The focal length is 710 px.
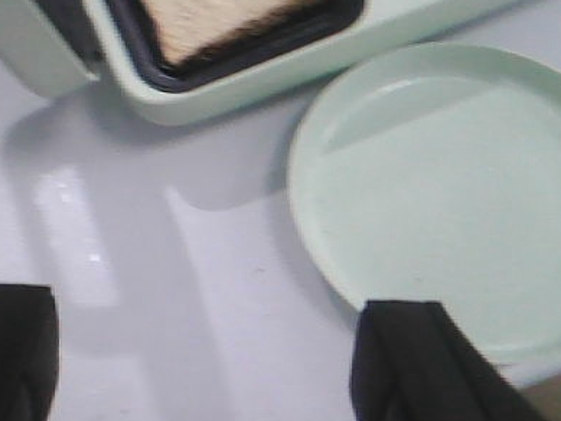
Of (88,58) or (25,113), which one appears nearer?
(88,58)

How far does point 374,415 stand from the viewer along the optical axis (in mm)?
104

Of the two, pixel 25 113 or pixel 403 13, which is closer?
pixel 403 13

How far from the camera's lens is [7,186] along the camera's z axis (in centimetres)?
41.7

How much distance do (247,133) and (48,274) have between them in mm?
143

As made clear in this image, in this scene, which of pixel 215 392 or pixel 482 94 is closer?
pixel 215 392

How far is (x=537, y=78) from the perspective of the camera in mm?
416

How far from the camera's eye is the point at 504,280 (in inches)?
14.83

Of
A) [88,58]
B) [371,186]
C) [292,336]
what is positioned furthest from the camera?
[371,186]

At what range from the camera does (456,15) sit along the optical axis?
1.340ft

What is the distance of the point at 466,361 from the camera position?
98mm

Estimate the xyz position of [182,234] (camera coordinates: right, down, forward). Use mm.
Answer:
(-56, 14, 399)

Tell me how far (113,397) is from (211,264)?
0.086 meters

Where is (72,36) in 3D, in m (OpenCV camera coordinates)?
(-0.100, -0.084, 0.330)

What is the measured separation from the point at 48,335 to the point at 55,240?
1.021 feet

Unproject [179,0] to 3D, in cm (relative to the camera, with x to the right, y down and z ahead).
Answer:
(-5.6, -11.6, 38.5)

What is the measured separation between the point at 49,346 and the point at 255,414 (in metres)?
0.264

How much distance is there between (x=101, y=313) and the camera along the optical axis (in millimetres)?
382

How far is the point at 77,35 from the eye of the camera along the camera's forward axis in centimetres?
34.1

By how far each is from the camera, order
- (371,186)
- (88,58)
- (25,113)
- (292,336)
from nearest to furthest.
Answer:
(88,58)
(292,336)
(371,186)
(25,113)

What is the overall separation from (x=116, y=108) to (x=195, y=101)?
3.34 inches

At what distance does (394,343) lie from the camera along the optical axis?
10.1 centimetres

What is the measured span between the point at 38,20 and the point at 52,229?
15.6cm
